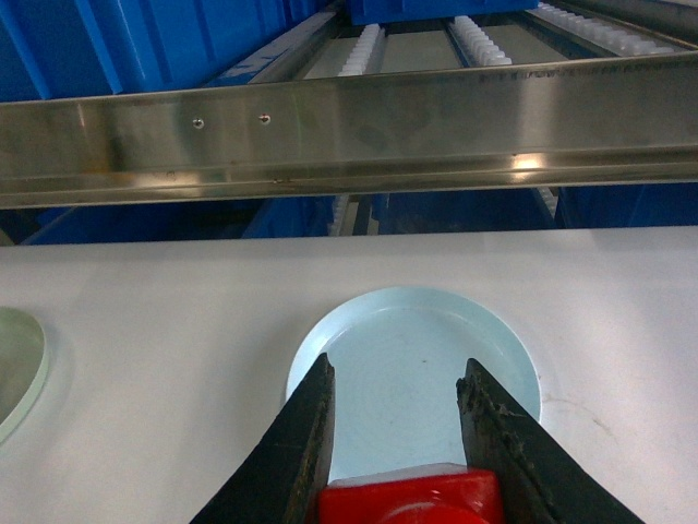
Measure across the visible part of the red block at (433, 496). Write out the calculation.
Real size ≈ 3.1 cm
Edges: (320, 496), (500, 496)
Apparent size = 500 - 320 = 180 px
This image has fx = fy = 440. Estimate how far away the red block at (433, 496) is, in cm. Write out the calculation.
Depth = focal length × real size / apparent size = 440 × 3.1 / 180 = 7.6 cm
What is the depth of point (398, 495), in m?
0.069
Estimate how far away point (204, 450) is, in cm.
32.4
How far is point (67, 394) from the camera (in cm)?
36.9
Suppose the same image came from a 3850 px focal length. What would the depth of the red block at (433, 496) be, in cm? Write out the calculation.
Depth = focal length × real size / apparent size = 3850 × 3.1 / 180 = 66.3 cm
